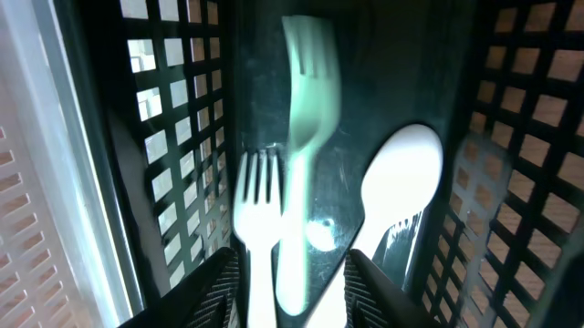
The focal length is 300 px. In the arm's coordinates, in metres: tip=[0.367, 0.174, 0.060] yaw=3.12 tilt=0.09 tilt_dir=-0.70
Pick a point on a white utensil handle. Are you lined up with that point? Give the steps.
White utensil handle: at (262, 308)
Where the gripper would land: (298, 187)
Error right in the image ~ -0.021 m
Error up in the image ~ -0.081 m
Image right, in the arm's axes = (cos(yaw), sin(yaw)) = (cos(3.12), sin(3.12)) = (-1.000, 0.022)
Image up, in the arm's axes = (-sin(yaw), cos(yaw)) = (-0.022, -1.000)
Move = error right * image right + error up * image up = -0.021 * (-1.000, 0.022) + (-0.081) * (-0.022, -1.000) = (0.023, 0.081) m
Target = tip + move = (0.367, 0.174) + (0.023, 0.081) = (0.390, 0.255) m
Distance to move = sqrt(0.023**2 + 0.081**2) = 0.084 m
Lined up (within 0.02 m)? 0.084 >= 0.02, so no
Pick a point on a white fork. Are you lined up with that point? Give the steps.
White fork: at (256, 214)
Where the gripper would land: (298, 187)
Error right in the image ~ -0.022 m
Error up in the image ~ -0.015 m
Image right, in the arm's axes = (cos(yaw), sin(yaw)) = (cos(3.12), sin(3.12)) = (-1.000, 0.022)
Image up, in the arm's axes = (-sin(yaw), cos(yaw)) = (-0.022, -1.000)
Move = error right * image right + error up * image up = -0.022 * (-1.000, 0.022) + (-0.015) * (-0.022, -1.000) = (0.022, 0.015) m
Target = tip + move = (0.367, 0.174) + (0.022, 0.015) = (0.389, 0.189) m
Distance to move = sqrt(0.022**2 + 0.015**2) = 0.027 m
Lined up (within 0.02 m)? 0.027 >= 0.02, so no
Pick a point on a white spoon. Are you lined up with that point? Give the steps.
White spoon: at (404, 171)
Where the gripper would land: (298, 187)
Error right in the image ~ 0.052 m
Error up in the image ~ 0.011 m
Image right, in the arm's axes = (cos(yaw), sin(yaw)) = (cos(3.12), sin(3.12)) = (-1.000, 0.022)
Image up, in the arm's axes = (-sin(yaw), cos(yaw)) = (-0.022, -1.000)
Move = error right * image right + error up * image up = 0.052 * (-1.000, 0.022) + 0.011 * (-0.022, -1.000) = (-0.052, -0.010) m
Target = tip + move = (0.367, 0.174) + (-0.052, -0.010) = (0.315, 0.164) m
Distance to move = sqrt((-0.052)**2 + (-0.010)**2) = 0.053 m
Lined up (within 0.02 m)? 0.053 >= 0.02, so no
